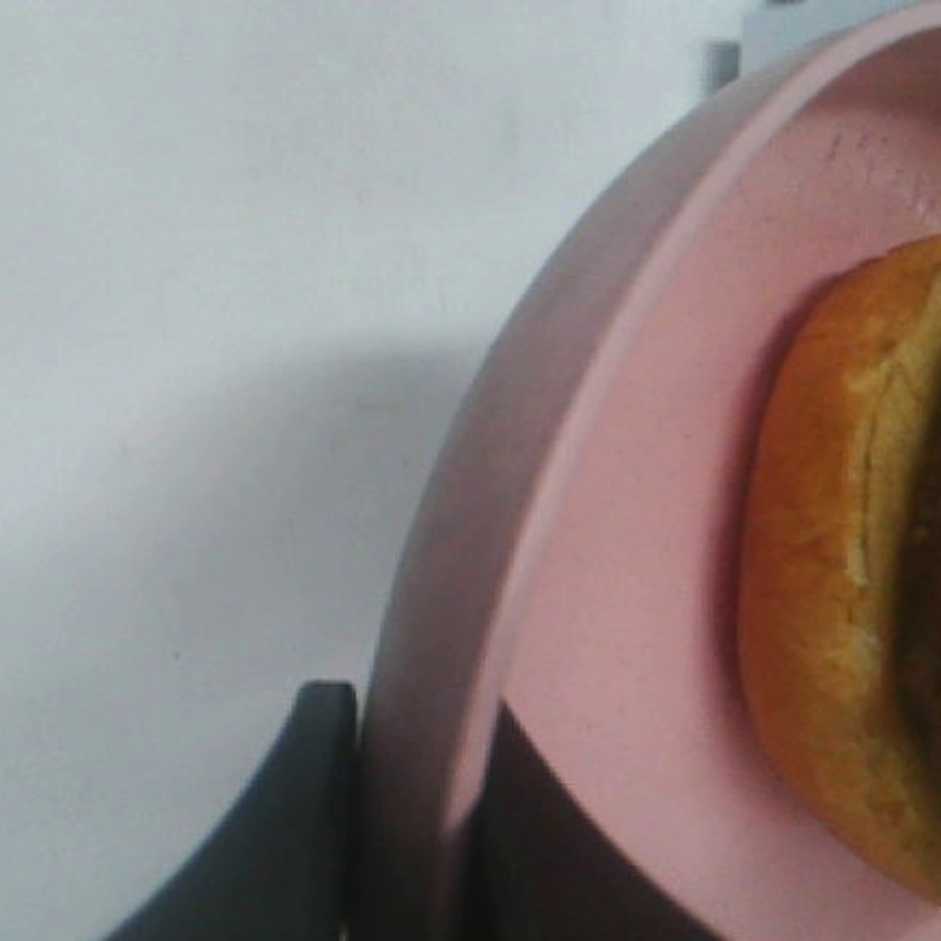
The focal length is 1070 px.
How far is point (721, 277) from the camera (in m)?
0.147
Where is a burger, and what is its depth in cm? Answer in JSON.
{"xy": [862, 583], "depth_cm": 13.6}
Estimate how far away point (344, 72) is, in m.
0.297
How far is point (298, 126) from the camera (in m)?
0.291
